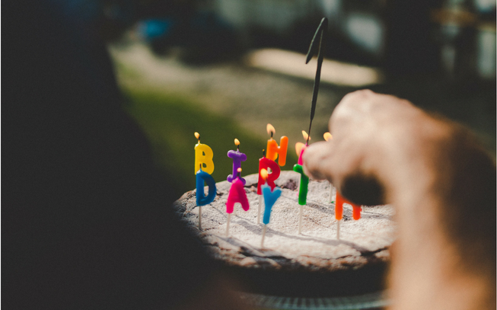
What gripper opening do I need for the yellow letter candle at (x=203, y=157)?
about 2.0 centimeters

What does the thin black stick at (x=320, y=55) measure across?
about 1.5 centimeters

Could you estimate how far the thin black stick at (x=320, y=55) is from the camera?
about 50.7 centimeters

Along the viewing direction, how far away is the birthday cake at (x=291, y=247)?
about 51.4 centimeters

